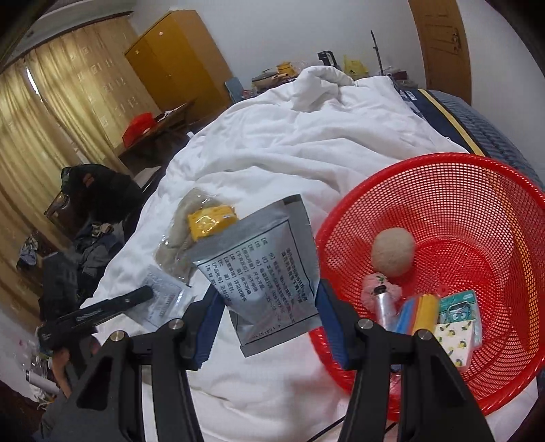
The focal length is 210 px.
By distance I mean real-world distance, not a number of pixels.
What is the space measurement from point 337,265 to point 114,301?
27.5cm

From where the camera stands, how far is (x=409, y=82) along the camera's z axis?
4.954ft

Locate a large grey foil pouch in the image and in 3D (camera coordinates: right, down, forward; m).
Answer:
(262, 269), at (-0.004, 0.021, 0.105)

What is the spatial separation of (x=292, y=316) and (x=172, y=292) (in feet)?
0.66

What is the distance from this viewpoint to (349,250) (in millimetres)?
273

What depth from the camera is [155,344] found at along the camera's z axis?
0.06 meters

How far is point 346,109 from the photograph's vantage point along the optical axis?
60.1cm

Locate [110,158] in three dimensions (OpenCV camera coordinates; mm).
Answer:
(-1557, -678, 1517)

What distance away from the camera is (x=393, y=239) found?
0.24m

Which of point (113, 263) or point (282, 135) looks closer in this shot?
point (113, 263)

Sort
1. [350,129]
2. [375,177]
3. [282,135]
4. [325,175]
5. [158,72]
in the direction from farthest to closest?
[158,72] > [282,135] > [350,129] > [325,175] > [375,177]

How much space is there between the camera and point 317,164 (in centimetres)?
37.9

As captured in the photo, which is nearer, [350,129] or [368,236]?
[368,236]

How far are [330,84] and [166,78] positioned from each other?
2.10 m

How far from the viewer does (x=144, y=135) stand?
151.1cm

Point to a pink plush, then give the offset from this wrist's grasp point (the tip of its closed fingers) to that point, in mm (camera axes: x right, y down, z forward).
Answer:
(370, 288), offset (128, 41, 114)

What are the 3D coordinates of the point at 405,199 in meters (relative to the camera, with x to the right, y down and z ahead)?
(0.206, -0.045, 0.272)

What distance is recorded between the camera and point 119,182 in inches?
44.81

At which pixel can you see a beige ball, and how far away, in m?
(393, 252), 0.238 m

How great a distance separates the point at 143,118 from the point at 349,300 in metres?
2.11
